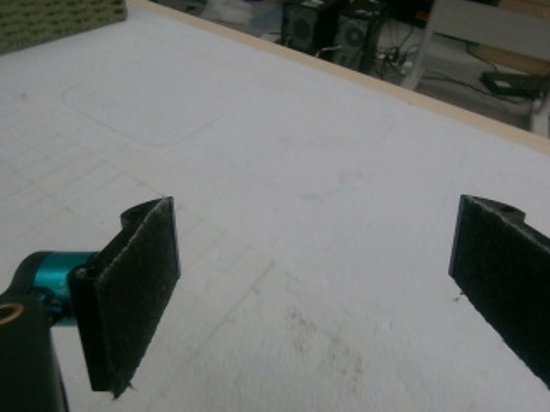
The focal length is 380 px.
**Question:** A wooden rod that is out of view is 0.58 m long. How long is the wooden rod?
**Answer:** 0.58 m

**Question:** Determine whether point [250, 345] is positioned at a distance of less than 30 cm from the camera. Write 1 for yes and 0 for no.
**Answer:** 1

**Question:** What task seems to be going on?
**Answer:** None clear; the gripper is open and empty

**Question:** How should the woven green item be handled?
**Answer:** Grip it gently by its edge so the weave isn't crushed.

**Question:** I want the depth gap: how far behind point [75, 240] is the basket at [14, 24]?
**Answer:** 16.6 cm

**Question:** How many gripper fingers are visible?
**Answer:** There are two gripper fingers.

